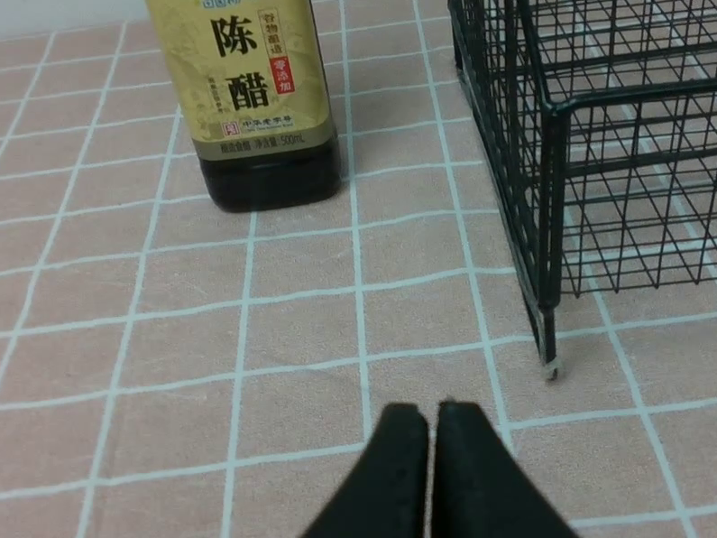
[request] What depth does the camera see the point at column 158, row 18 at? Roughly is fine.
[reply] The camera is 31 centimeters from the point at column 158, row 18.
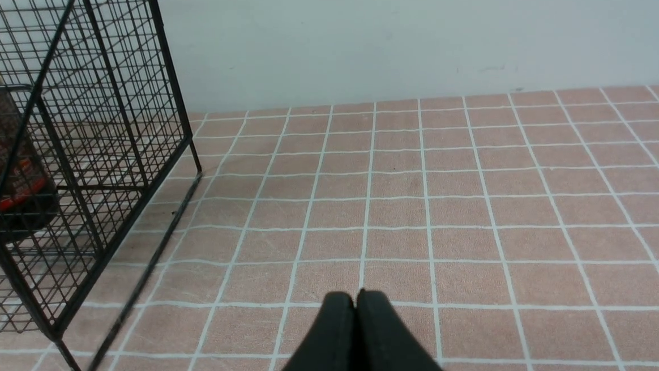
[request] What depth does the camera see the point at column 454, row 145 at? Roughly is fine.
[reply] The camera is 49 centimeters from the point at column 454, row 145.
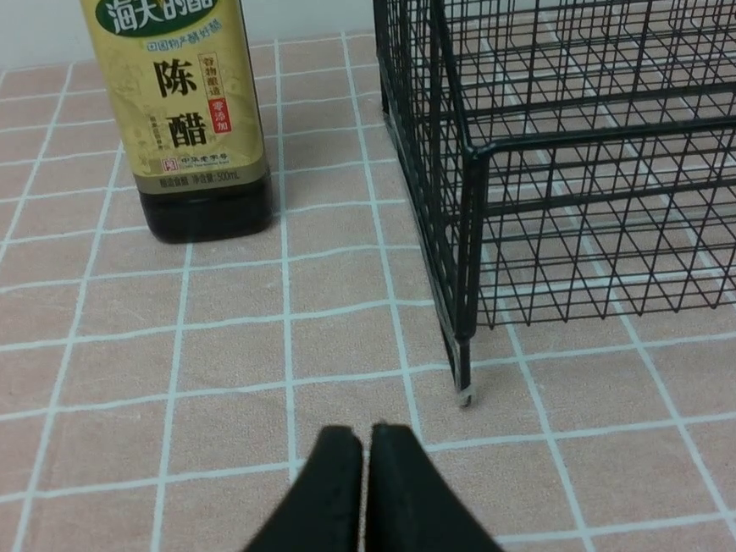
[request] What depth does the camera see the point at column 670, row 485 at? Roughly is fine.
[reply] The camera is 26 centimeters from the point at column 670, row 485.
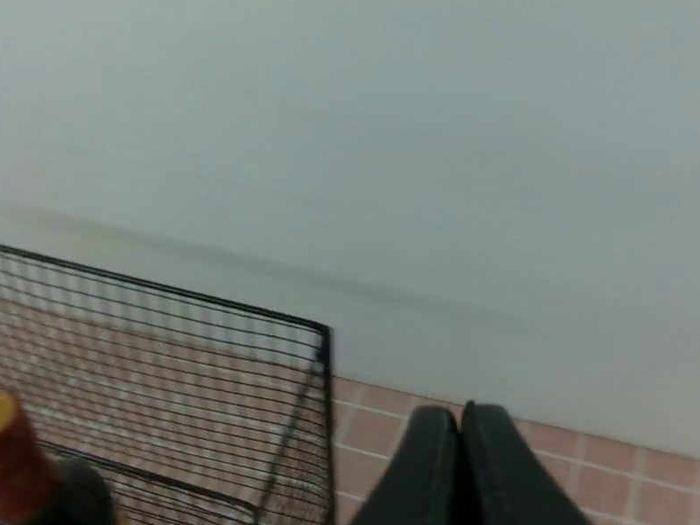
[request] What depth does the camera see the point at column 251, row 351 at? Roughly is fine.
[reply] The camera is 75 centimeters from the point at column 251, row 351.
